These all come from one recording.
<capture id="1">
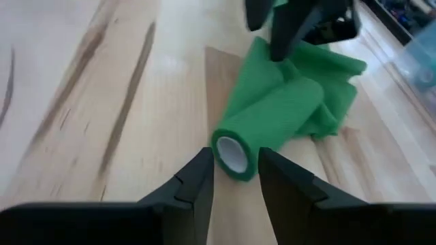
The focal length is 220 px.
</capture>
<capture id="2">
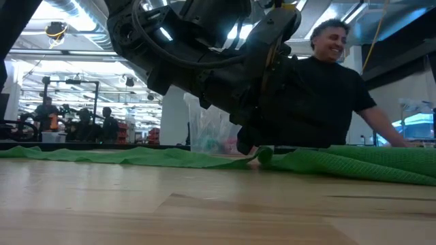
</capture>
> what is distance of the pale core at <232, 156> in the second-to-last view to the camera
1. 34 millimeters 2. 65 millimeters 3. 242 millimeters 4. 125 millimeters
4. 125 millimeters
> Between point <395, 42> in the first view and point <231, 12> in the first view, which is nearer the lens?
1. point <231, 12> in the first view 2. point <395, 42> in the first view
1. point <231, 12> in the first view
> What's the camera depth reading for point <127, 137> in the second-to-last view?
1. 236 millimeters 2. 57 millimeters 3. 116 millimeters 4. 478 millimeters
3. 116 millimeters
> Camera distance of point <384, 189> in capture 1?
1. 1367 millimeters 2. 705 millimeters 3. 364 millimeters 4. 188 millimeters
4. 188 millimeters
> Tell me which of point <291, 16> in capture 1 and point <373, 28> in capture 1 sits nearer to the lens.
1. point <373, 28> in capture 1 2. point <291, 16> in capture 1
2. point <291, 16> in capture 1
